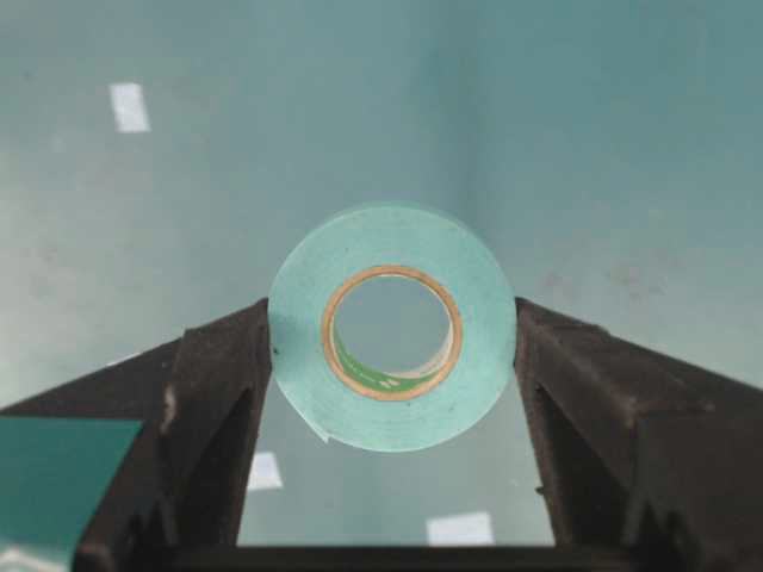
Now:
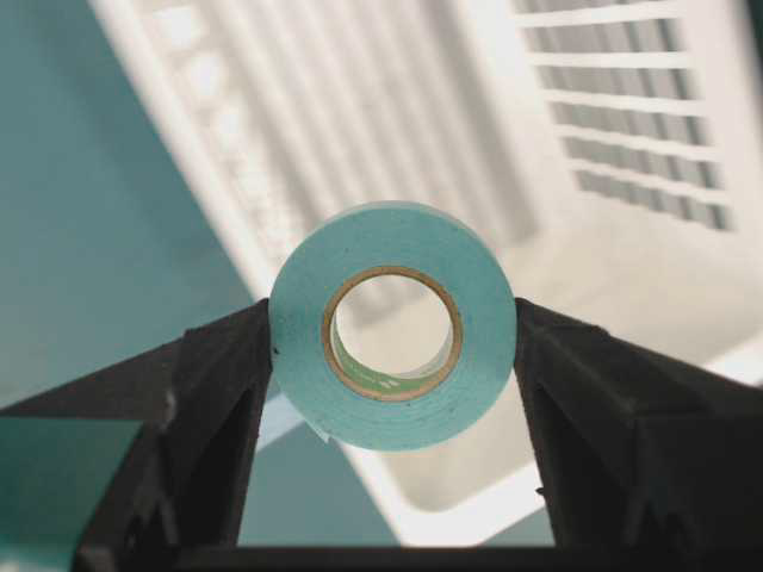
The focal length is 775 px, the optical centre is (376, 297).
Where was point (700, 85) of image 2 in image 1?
out of view
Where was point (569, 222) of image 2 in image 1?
out of view
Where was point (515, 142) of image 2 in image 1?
out of view
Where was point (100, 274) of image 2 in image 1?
[759, 217]
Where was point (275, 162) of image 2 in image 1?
out of view
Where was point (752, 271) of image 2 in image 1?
out of view
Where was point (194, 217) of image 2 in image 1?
out of view
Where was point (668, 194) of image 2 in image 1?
out of view
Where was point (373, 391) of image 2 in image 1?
moved
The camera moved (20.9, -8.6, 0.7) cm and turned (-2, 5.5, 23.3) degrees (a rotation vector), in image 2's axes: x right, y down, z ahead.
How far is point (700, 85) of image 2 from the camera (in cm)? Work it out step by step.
Same point in image 1: out of view, so can't triangulate
Depth by eye ≈ 22.7 cm
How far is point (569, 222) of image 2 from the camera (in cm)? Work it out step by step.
Same point in image 1: out of view, so can't triangulate
Depth by eye ≈ 34.9 cm
